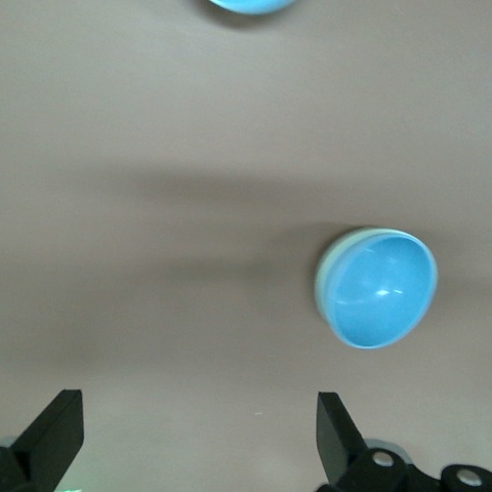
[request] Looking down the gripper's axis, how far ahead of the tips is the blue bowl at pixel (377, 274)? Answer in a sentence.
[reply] In the pointing direction, the distance still to close between the jaws and the blue bowl at pixel (377, 274) is 33cm.
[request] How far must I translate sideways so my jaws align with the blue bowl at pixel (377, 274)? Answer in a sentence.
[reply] Seen from the wrist camera, the blue bowl at pixel (377, 274) is offset from the fingertips by 20cm to the right.
